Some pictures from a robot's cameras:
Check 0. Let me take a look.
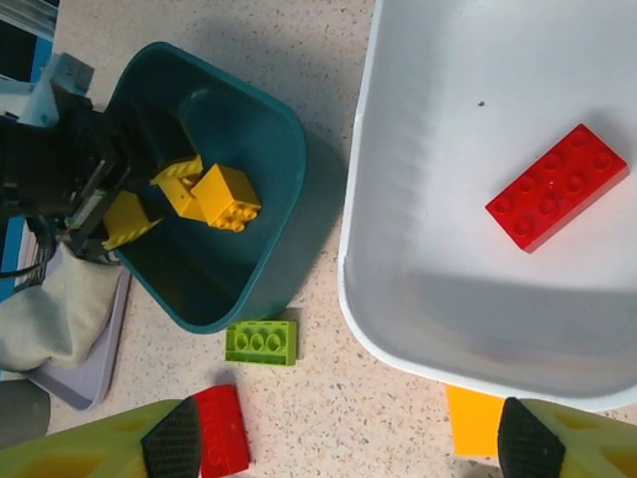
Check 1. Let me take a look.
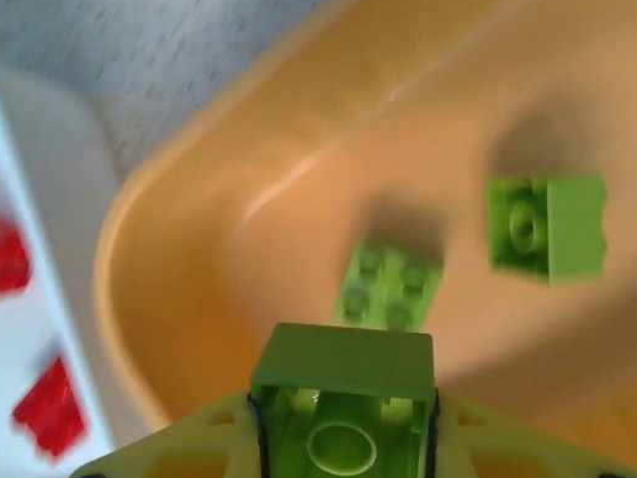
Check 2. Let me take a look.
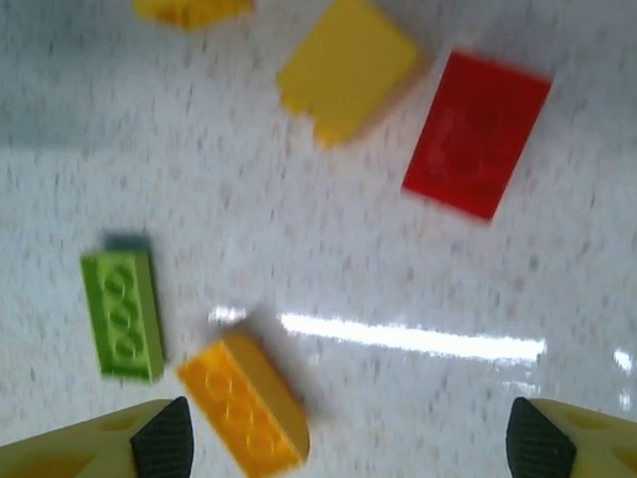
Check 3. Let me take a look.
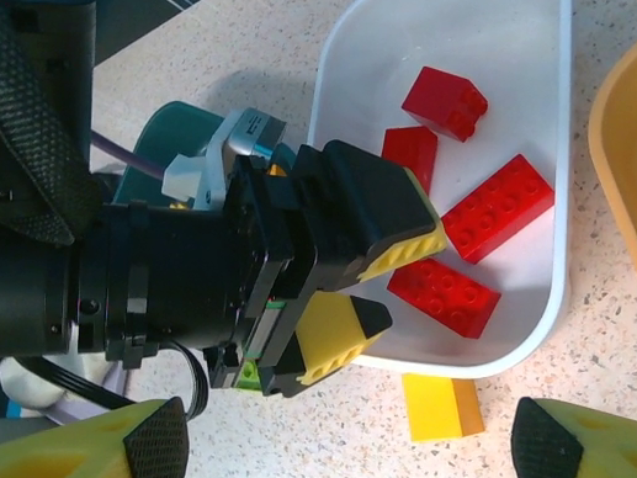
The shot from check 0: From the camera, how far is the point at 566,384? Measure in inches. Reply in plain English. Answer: That's 8 inches.
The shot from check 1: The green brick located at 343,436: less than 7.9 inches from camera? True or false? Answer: true
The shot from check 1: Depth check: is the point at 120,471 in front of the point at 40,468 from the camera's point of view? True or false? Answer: true
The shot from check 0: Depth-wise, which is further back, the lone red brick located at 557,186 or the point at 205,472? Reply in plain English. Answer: The point at 205,472 lies farther out.
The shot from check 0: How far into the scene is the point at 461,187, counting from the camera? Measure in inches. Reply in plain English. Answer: The point at 461,187 sits about 11 inches away.
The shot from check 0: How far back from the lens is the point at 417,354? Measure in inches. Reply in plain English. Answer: It's roughly 9 inches from the lens.
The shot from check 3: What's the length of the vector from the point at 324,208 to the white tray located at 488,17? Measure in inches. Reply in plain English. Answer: Looks like 9 inches.
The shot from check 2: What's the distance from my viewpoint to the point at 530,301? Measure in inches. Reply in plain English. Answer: Close to 7 inches.
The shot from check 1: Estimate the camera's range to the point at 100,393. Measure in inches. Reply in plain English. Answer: About 6 inches.
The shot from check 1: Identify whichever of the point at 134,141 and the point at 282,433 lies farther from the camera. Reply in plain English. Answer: the point at 134,141
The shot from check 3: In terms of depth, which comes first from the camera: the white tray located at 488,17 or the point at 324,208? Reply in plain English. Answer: The point at 324,208, it seems.
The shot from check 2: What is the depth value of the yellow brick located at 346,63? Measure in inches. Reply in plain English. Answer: It's 6 inches away.
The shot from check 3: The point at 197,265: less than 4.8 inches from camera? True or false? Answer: false
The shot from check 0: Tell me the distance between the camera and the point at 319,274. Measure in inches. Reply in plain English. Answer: 14 inches, roughly.
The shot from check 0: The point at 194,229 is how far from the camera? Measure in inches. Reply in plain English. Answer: The depth is 17 inches.
